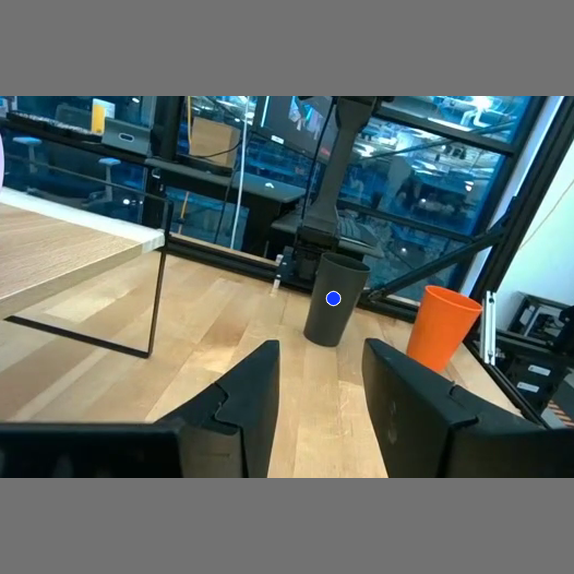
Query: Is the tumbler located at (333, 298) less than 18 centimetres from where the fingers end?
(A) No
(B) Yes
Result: A
